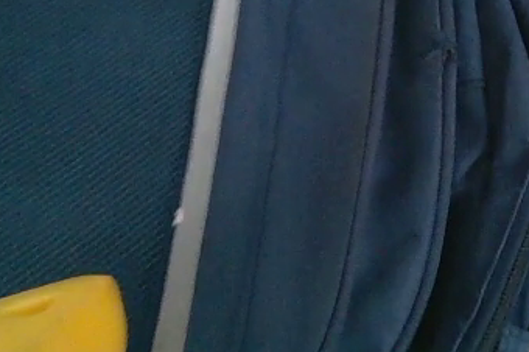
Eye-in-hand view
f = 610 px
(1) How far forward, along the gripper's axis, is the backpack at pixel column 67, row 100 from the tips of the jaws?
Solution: 4.3 in
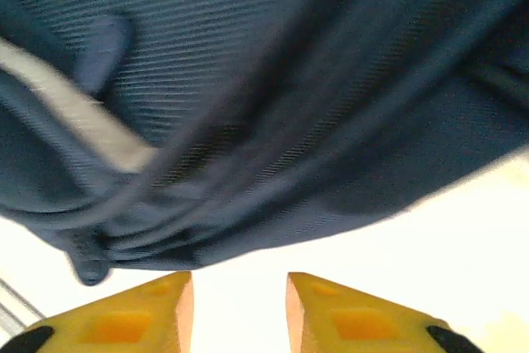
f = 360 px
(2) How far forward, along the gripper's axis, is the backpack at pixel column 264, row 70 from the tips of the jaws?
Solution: 0.8 in
